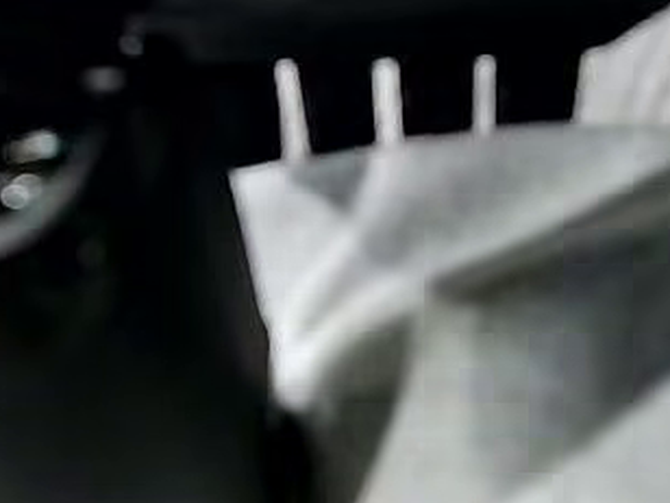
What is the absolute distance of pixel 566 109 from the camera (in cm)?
10.0

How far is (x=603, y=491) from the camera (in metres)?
0.075

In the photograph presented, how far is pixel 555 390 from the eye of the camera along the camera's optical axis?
8.0 cm

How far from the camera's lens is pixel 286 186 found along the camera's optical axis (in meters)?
0.116

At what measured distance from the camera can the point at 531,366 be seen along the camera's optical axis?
8.2cm

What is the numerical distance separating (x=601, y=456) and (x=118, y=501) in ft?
0.197

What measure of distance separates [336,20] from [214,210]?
0.026m

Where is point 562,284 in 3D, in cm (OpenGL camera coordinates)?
(2.9, -0.4, -8.2)

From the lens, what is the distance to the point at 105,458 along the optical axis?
86 millimetres

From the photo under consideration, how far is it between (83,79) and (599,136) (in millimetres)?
68

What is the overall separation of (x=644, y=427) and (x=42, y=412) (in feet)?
0.218

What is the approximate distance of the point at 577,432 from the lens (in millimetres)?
78

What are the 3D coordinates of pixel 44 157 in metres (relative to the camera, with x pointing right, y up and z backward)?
(-0.030, 0.010, -0.072)

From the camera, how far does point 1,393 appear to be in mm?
75

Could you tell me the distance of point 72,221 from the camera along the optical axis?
66 mm

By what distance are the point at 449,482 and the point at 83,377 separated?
4.5cm

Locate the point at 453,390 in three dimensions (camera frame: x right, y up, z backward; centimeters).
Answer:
(1.6, -1.8, -8.7)
